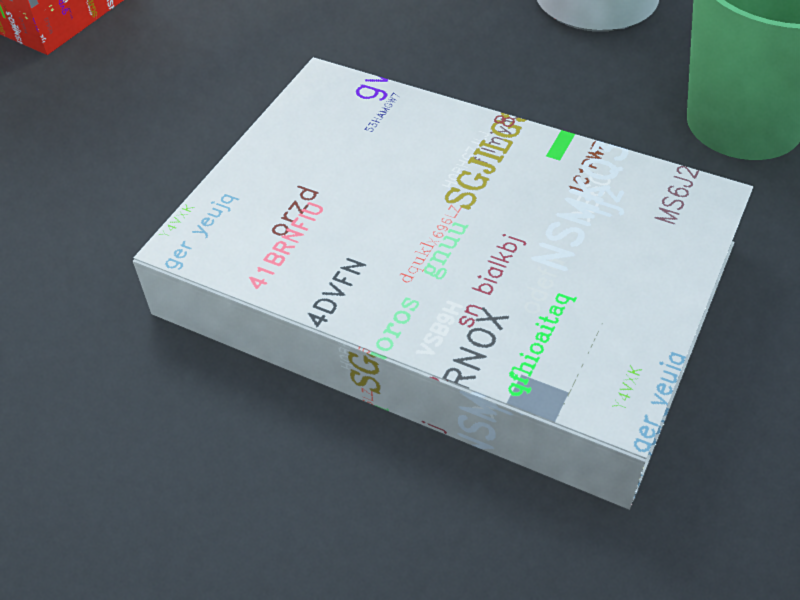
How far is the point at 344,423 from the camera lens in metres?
0.381

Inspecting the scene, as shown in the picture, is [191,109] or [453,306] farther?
[191,109]

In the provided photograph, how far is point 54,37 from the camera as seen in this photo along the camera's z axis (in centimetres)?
53.6

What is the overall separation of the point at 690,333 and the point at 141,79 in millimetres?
319

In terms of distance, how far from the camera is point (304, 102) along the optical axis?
1.482 feet

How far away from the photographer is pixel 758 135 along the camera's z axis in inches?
17.89

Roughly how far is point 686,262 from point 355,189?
0.451 ft

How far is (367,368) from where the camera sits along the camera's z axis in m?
0.368

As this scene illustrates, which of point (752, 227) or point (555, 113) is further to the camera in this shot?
point (555, 113)

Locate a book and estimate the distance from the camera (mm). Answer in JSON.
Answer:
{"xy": [455, 269], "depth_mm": 384}

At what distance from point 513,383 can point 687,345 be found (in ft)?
0.216

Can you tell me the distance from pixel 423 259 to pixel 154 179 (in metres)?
0.158

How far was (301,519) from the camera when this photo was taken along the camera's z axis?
355mm

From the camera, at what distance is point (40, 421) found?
1.265 feet

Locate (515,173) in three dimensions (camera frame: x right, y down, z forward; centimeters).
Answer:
(4.9, -5.4, 41.8)

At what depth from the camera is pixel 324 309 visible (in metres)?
0.373

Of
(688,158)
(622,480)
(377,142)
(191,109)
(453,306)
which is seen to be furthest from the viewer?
(191,109)

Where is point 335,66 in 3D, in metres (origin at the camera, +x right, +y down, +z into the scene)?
(-0.031, -0.111, 0.468)
